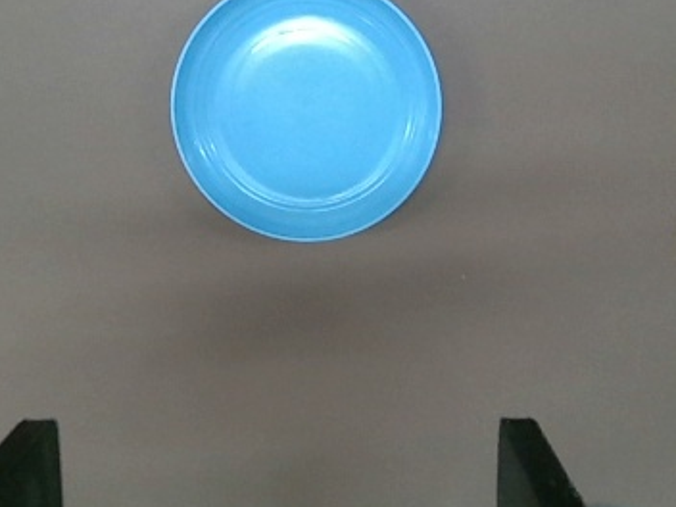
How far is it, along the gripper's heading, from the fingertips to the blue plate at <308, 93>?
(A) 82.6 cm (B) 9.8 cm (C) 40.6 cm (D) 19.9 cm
(C)

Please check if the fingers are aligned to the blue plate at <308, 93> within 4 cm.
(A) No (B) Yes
(A)

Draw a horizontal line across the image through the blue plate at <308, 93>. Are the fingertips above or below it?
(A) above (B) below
(B)

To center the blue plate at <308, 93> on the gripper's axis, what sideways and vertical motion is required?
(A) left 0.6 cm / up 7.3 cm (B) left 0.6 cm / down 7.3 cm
(A)

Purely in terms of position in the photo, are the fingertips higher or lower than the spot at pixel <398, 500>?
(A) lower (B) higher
(B)

